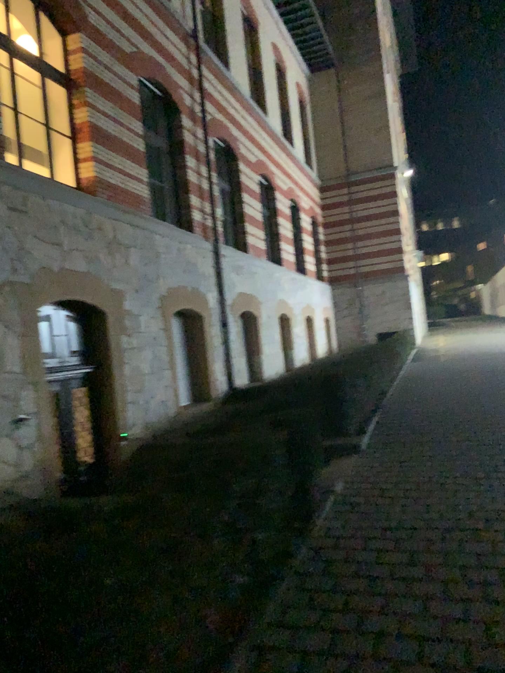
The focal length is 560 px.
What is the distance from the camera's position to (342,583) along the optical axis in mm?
3188

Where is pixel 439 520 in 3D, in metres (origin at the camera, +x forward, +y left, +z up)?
(4.02, -1.35, -1.37)

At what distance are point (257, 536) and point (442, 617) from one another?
3.35 ft

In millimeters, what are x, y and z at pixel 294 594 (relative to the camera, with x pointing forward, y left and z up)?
(3111, -240, -1471)

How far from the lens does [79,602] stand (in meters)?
1.81

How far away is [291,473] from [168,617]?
93.0 inches

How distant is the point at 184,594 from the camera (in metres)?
2.53

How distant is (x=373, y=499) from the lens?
183 inches

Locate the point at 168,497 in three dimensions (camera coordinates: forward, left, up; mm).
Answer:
(2588, 383, -775)

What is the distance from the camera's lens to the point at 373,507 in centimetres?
446

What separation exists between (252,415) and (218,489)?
1.70 m

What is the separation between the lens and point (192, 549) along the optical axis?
261 centimetres

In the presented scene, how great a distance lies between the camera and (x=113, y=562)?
2.11 meters

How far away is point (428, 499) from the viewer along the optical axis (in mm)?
4492

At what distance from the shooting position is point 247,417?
447cm
